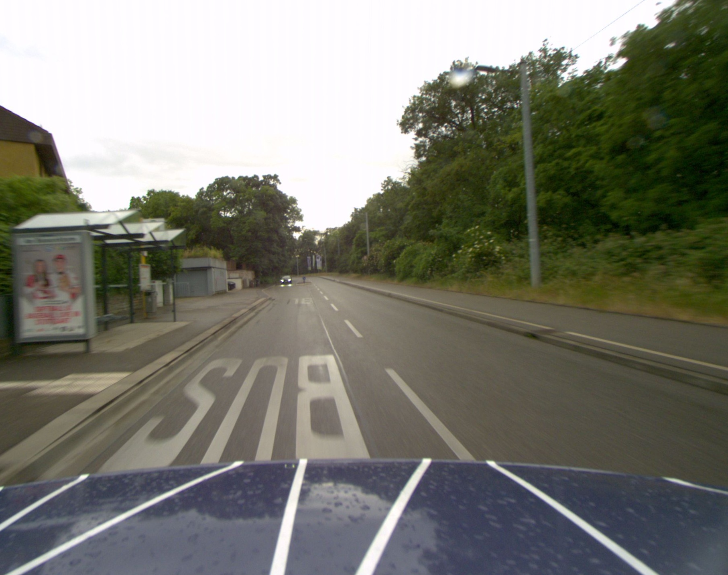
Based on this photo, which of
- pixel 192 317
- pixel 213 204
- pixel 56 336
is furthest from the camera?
pixel 213 204

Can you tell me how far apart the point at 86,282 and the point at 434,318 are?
9.77 m

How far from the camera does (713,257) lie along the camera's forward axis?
415 inches

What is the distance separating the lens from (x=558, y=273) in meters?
14.9

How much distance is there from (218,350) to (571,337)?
24.2ft

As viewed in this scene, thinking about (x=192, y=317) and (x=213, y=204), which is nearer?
(x=192, y=317)

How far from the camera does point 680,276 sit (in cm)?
1084

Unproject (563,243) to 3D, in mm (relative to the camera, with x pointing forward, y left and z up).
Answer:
(17964, -8617, 2003)

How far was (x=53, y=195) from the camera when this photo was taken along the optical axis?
1000 centimetres

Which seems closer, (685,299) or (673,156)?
(685,299)

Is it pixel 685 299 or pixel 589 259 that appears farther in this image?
pixel 589 259

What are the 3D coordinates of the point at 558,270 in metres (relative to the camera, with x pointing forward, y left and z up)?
(15.12, -7.06, 0.67)

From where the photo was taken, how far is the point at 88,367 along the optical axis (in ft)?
18.1

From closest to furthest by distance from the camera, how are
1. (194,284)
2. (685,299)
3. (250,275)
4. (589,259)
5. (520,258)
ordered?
(685,299)
(589,259)
(520,258)
(194,284)
(250,275)

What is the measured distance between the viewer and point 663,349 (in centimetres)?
715

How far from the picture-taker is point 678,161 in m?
12.6

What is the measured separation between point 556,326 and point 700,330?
2339mm

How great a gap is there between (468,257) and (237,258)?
3775 centimetres

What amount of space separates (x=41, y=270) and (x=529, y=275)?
614 inches

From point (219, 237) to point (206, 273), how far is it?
1100 inches

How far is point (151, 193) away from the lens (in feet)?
218

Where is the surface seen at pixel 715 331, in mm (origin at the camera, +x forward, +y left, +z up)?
(8124, -6450, -806)

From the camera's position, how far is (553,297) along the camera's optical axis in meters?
13.0
